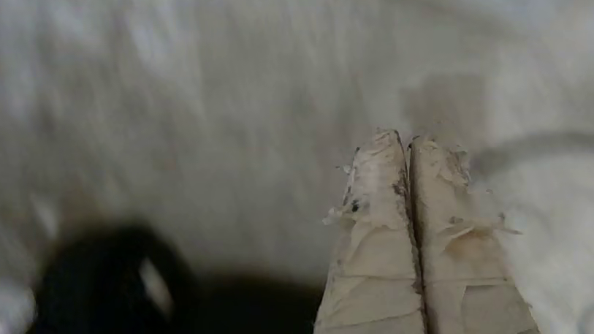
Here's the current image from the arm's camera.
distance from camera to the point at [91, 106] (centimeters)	43.3
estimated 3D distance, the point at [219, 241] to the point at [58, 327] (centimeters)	16.6
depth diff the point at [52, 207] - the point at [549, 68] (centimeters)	17.5
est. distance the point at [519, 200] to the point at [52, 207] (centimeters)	46.5
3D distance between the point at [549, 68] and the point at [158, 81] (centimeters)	31.4
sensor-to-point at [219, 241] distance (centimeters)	50.9
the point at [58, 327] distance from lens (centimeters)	38.4
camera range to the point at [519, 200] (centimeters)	41.4
